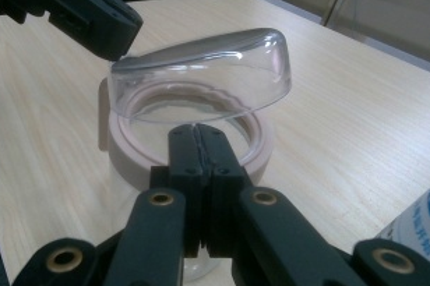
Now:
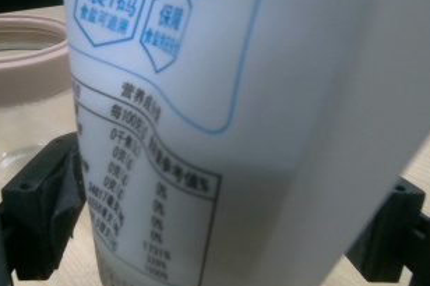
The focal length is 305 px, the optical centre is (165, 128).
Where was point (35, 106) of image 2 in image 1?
hidden
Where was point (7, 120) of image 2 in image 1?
hidden
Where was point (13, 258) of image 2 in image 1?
on the gripper
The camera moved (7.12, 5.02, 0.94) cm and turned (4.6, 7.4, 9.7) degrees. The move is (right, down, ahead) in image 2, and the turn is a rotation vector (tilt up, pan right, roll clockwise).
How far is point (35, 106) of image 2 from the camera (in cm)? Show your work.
In image 1: hidden, so can't triangulate
Estimated depth: about 12.7 cm
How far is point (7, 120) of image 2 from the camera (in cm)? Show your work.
In image 1: hidden, so can't triangulate
Estimated depth: about 12.6 cm
